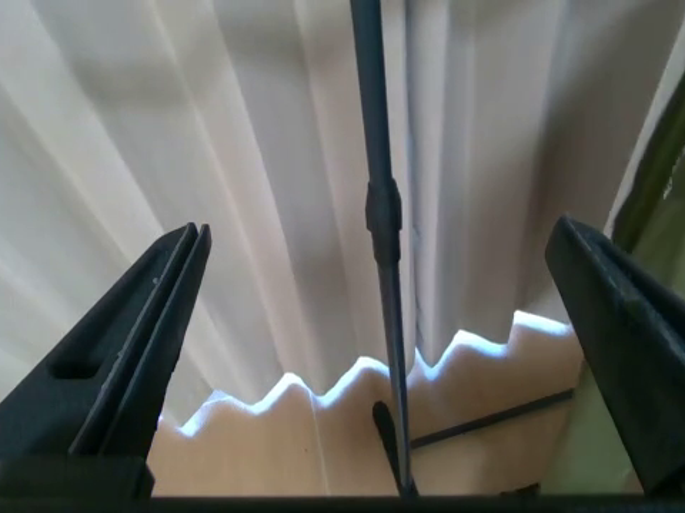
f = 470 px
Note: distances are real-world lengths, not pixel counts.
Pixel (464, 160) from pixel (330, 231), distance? 232 mm
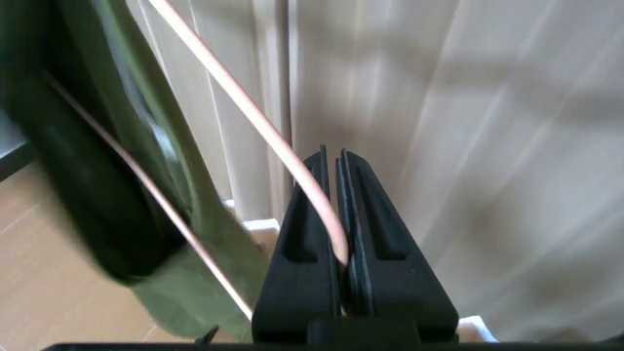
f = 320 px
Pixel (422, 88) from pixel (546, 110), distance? 186 mm
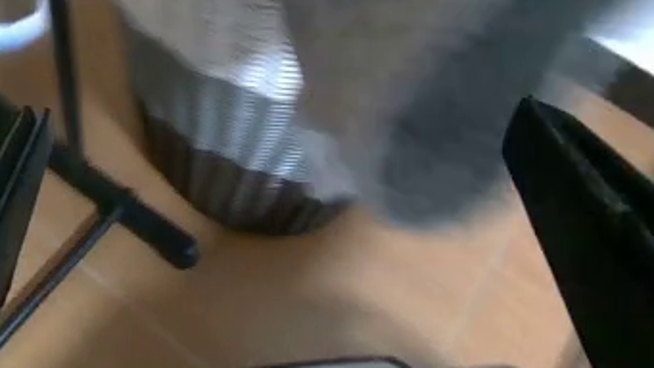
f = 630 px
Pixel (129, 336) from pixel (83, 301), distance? 73 mm
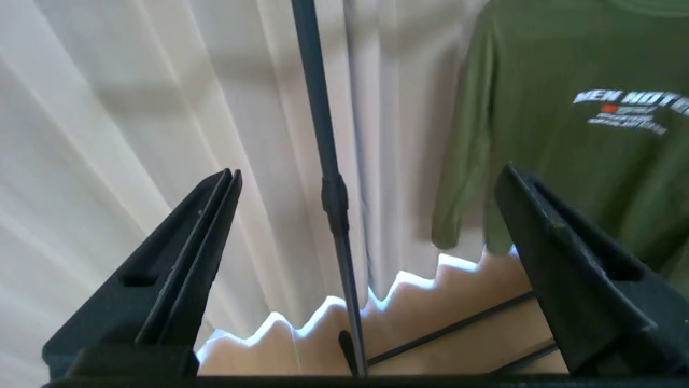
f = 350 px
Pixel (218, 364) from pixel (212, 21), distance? 1019 mm
